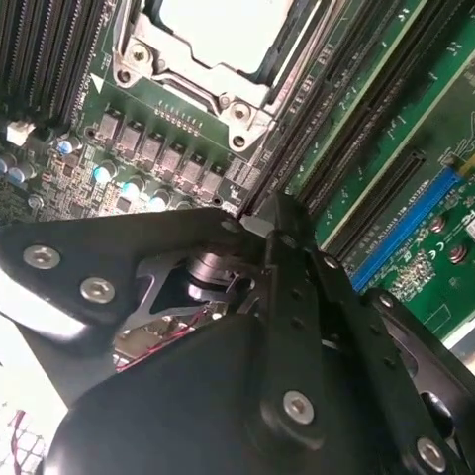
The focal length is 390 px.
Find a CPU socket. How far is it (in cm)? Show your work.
Position in the image: (232, 56)
Opposite edges: (115, 76), (301, 76)
Apparent size = 301 - 115 = 186 px
Actual size: about 7.9 cm
Depth = focal length * actual size / apparent size = 390 * 7.9 / 186 = 16.6 cm
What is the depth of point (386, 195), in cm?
17.6
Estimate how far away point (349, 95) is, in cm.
15.8
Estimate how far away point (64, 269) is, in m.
0.075
